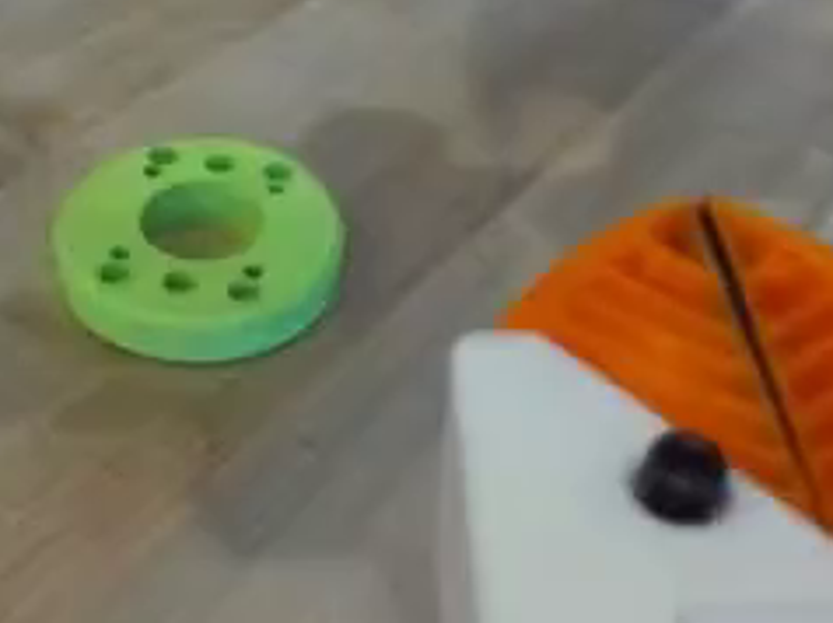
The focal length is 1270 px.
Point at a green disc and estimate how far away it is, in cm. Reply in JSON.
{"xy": [194, 229], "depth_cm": 41.5}
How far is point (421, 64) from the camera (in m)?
0.51
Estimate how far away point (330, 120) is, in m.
0.48
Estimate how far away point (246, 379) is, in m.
0.37
